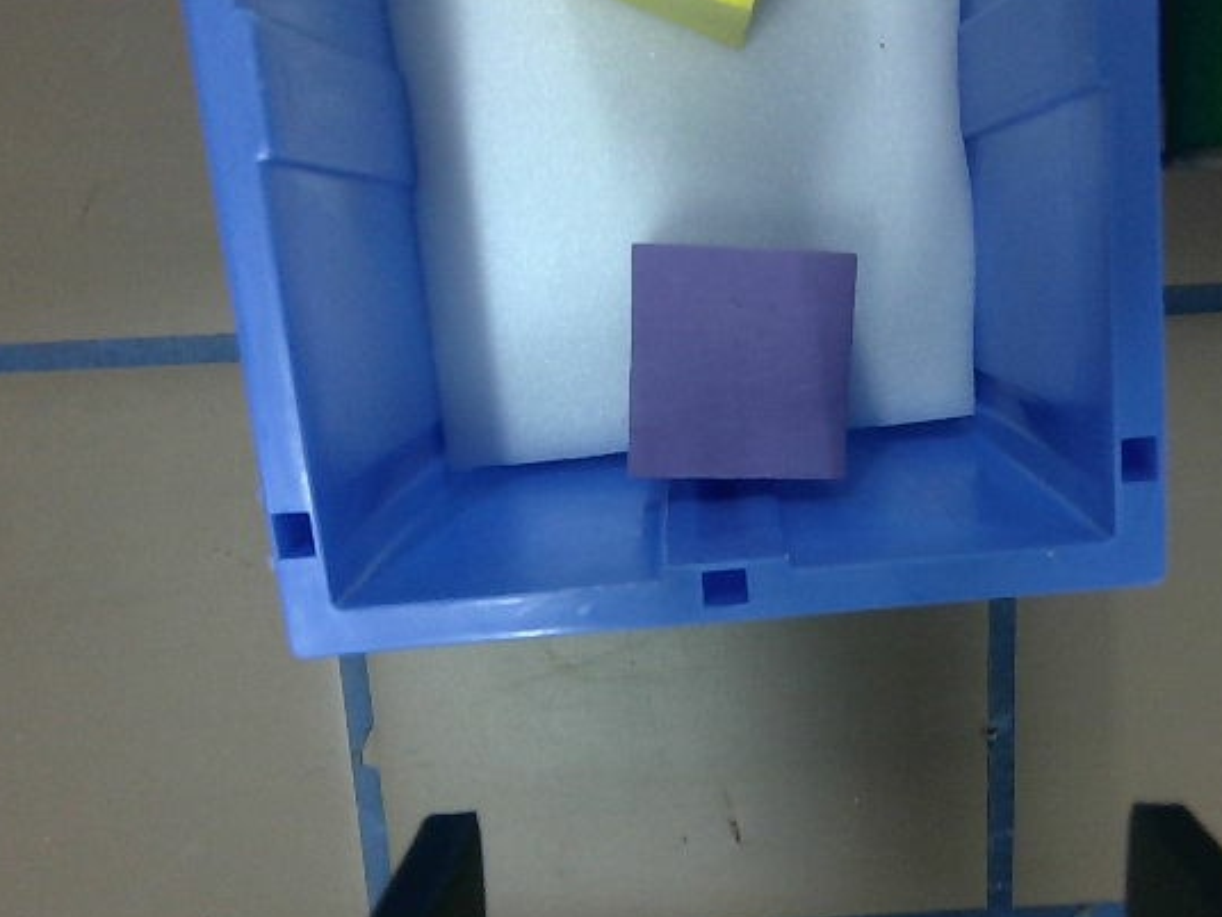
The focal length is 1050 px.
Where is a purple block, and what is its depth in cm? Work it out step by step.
Location: (742, 361)
Endpoints: (740, 479), (744, 248)
Size in pixels = sqrt((744 - 740)**2 + (479 - 248)**2) = 231 px
Real size ~ 6.1 cm
Depth = focal length * real size / size in pixels = 1050 * 6.1 / 231 = 27.7 cm
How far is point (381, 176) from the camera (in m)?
0.29
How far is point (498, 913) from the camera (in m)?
0.42
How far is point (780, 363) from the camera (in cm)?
27.8
